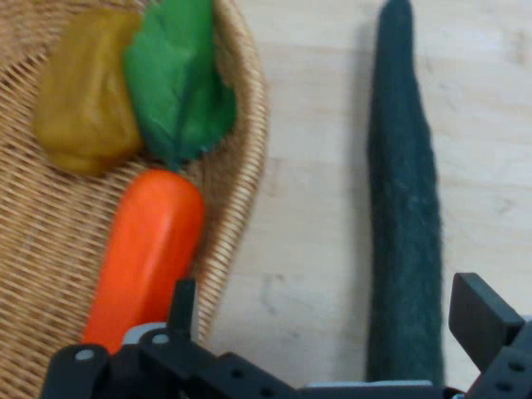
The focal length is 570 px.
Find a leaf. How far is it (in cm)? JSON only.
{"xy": [184, 106], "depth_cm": 29.7}
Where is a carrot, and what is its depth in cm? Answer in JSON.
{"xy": [159, 218], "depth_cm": 28.0}
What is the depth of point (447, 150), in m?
0.321
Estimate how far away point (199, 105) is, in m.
0.304
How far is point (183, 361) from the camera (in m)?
0.126
